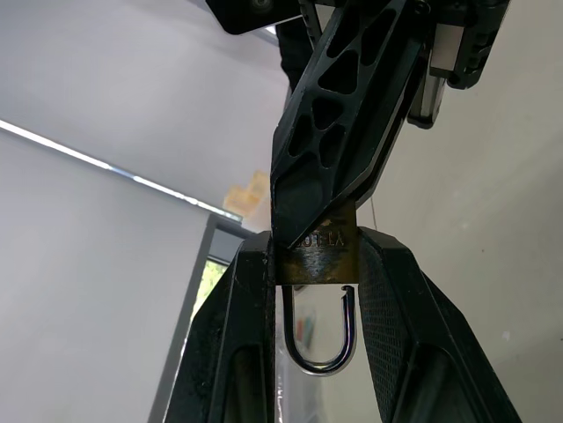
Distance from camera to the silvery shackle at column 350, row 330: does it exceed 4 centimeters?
Yes
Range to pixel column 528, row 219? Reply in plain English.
Roughly 21.3 centimeters from the viewpoint.
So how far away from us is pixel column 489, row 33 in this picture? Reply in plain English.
Close to 9.4 centimeters.
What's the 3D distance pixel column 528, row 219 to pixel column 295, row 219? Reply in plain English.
roughly 19.2 centimeters
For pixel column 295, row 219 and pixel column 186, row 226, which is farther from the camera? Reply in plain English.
Pixel column 186, row 226 is more distant.
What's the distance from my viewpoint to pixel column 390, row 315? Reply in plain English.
Pixel column 390, row 315 sits about 6.9 centimeters away.
